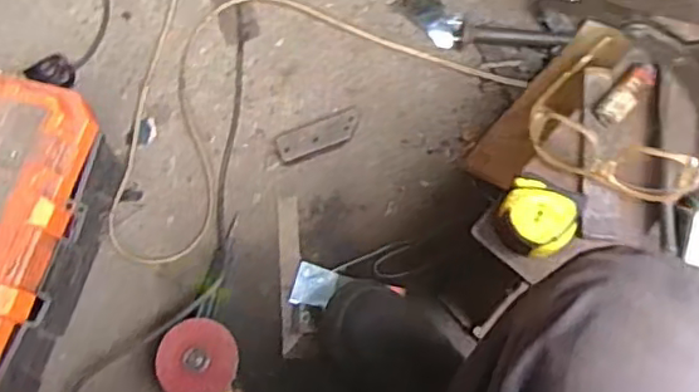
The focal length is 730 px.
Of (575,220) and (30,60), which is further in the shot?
(30,60)

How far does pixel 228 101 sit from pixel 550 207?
1.794ft

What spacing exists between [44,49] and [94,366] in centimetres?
47.4

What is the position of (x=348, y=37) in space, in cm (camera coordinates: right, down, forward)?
(-0.1, -23.1, 104.4)

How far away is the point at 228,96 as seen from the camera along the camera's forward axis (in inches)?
40.79

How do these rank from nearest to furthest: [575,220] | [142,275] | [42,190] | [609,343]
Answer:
1. [609,343]
2. [575,220]
3. [42,190]
4. [142,275]

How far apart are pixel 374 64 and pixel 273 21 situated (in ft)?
0.559

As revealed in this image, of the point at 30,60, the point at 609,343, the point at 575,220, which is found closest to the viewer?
the point at 609,343

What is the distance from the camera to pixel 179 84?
1044mm

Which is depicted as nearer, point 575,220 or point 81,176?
point 575,220

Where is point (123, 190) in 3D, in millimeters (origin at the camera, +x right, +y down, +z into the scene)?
(-304, -8, 978)

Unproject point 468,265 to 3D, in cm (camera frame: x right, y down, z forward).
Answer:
(15.1, 8.8, 92.2)

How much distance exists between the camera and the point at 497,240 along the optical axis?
66.9 centimetres

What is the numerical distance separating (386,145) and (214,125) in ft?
0.796

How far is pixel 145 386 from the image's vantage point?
88.5 cm

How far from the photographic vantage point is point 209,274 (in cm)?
92.5

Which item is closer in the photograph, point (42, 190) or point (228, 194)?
point (42, 190)

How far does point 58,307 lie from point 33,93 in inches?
10.04

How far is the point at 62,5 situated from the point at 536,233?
32.72 inches

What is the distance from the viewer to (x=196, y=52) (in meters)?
1.066

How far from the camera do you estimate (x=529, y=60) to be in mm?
1013

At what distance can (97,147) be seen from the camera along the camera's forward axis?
84.7 centimetres

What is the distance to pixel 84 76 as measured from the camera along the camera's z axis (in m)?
1.047
